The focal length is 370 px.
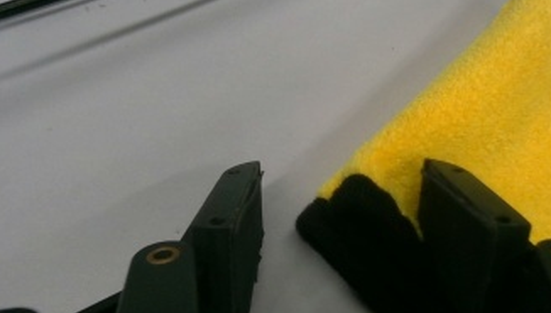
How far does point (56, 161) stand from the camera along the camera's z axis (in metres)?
0.12

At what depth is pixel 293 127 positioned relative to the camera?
0.426 feet

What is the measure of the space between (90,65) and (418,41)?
0.13m

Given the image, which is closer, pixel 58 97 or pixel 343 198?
pixel 343 198

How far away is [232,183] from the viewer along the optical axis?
0.09 m

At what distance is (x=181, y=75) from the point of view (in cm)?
13.5

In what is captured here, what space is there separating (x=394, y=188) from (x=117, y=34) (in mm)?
113

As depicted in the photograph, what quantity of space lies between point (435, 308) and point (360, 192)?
33mm

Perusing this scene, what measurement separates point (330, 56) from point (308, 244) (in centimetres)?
7.5

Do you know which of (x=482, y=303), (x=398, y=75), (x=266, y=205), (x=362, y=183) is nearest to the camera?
(x=482, y=303)

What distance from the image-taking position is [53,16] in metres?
0.14

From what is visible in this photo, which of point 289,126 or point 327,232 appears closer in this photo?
point 327,232

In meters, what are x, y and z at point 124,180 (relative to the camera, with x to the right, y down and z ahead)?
(-0.046, 0.007, 0.117)

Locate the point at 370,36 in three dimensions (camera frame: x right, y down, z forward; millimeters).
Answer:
(40, -50, 152)

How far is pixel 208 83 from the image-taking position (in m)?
0.14

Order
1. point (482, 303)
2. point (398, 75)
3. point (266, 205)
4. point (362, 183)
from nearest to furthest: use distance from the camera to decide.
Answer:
point (482, 303), point (362, 183), point (266, 205), point (398, 75)

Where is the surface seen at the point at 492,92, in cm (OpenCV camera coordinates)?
(6.3, -1.9, 10.2)

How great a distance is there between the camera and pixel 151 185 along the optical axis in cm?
11.7

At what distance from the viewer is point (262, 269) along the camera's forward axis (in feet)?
0.35

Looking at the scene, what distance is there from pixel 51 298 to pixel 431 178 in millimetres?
104

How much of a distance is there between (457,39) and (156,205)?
14.0 centimetres

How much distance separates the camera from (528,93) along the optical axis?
0.350 feet

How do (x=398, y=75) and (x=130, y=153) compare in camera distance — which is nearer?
(x=130, y=153)
